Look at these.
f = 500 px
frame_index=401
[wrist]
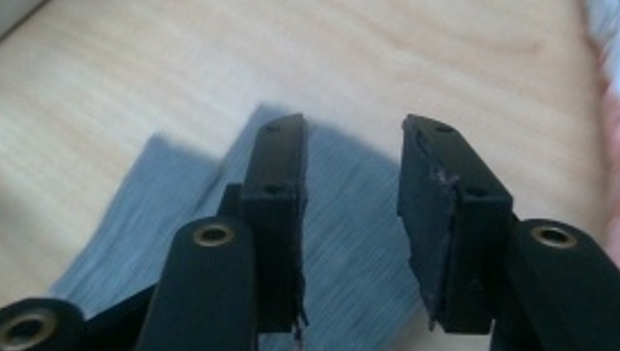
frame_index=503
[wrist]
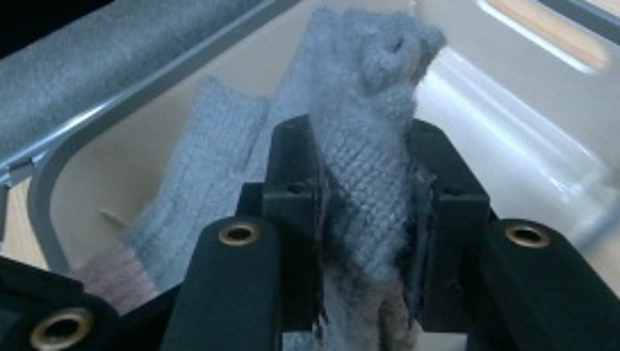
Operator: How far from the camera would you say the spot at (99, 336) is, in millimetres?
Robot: 58 millimeters.
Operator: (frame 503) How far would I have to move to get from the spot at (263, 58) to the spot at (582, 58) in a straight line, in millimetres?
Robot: 170 millimeters.
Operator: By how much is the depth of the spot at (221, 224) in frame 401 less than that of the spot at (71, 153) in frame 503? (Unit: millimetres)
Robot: 178 millimeters.
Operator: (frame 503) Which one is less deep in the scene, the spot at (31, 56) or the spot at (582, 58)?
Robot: The spot at (582, 58).
